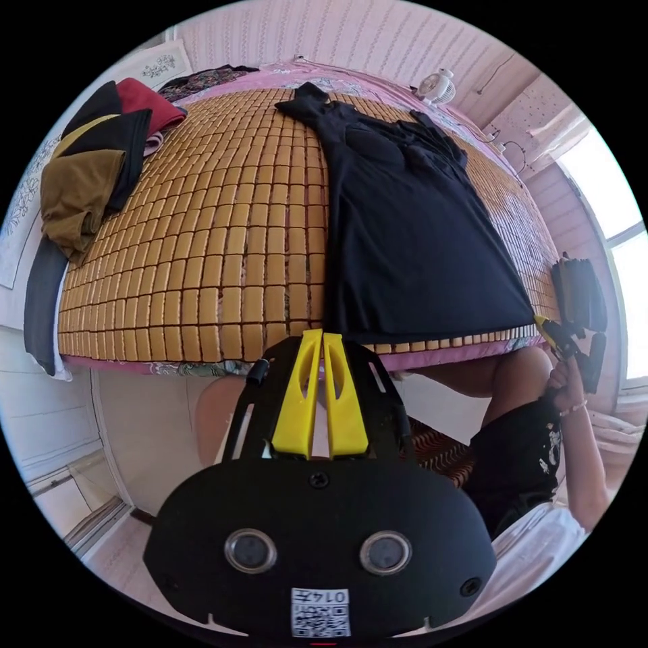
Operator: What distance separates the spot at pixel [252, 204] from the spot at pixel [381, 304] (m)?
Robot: Best guess: 0.218 meters.
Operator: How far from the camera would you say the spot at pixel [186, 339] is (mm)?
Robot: 181 millimeters.
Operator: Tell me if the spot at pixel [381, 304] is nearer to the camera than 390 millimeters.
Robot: Yes.
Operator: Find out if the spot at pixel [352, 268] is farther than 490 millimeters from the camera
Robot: No.
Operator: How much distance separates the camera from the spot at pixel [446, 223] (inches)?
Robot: 10.3 inches from the camera.
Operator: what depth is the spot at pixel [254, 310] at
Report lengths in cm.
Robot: Looks like 19.6 centimeters.
